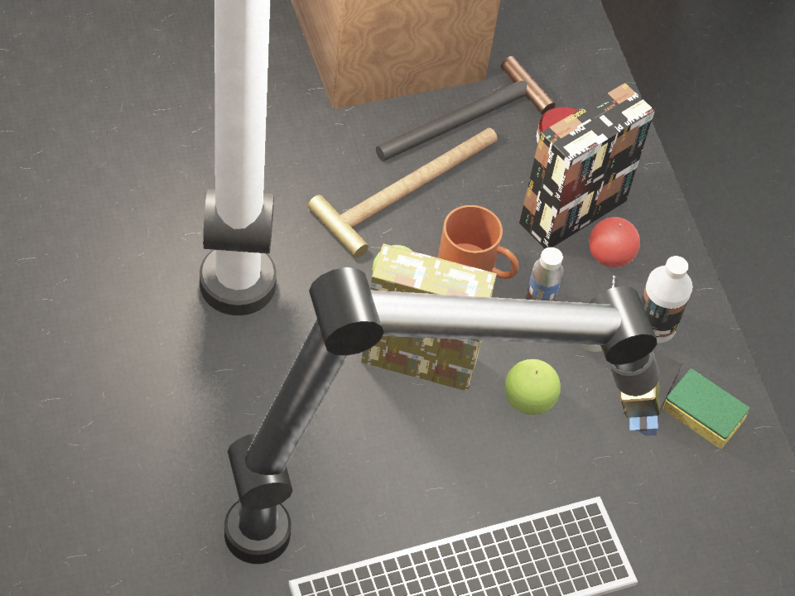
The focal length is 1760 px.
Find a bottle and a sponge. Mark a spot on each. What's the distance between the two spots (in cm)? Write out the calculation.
Bottle: pixel (667, 297), depth ≈ 242.6 cm
Sponge: pixel (705, 408), depth ≈ 242.0 cm
Offset in the image plane ≈ 16.1 cm
Depth offset = 242.6 − 242.0 = 0.6 cm
Straight-line distance = √(offset in the image plane² + depth offset²) = √(16.1² + 0.6²) = 16.1 cm
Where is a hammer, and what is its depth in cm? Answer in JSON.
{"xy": [473, 110], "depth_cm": 269.9}
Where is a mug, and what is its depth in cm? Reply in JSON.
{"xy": [474, 240], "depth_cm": 256.9}
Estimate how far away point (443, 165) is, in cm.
263.5
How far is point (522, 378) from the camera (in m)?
2.382
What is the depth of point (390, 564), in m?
2.264
